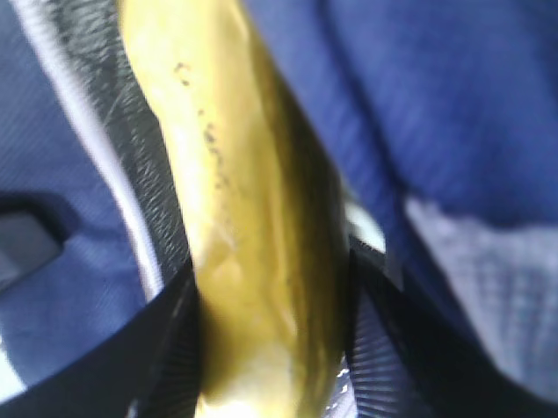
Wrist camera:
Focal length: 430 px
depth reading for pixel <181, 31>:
0.080 m
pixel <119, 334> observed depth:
0.081 m
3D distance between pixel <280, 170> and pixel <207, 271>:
0.027 m
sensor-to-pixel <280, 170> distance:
0.090 m
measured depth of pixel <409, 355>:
0.073 m
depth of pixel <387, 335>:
0.079 m
